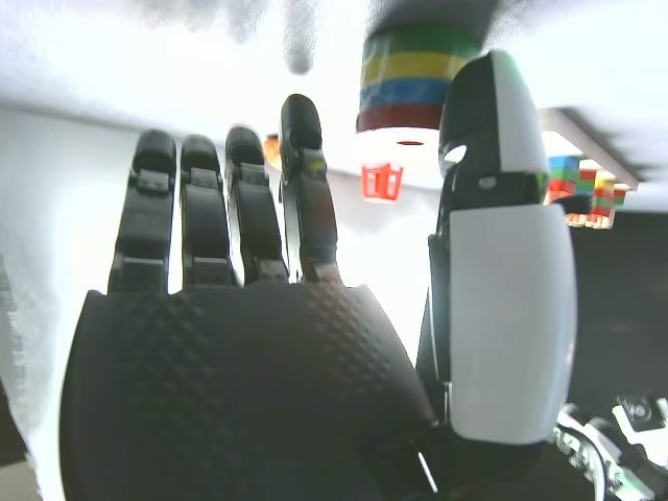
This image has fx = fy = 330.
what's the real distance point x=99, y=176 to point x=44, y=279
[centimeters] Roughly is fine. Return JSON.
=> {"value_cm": 10}
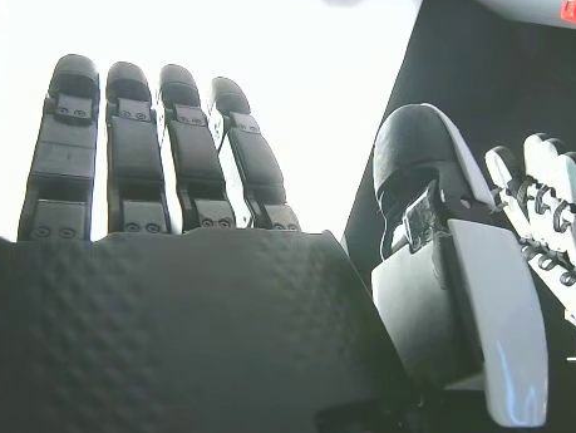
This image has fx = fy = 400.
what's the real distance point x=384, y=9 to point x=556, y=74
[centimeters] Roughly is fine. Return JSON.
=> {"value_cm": 40}
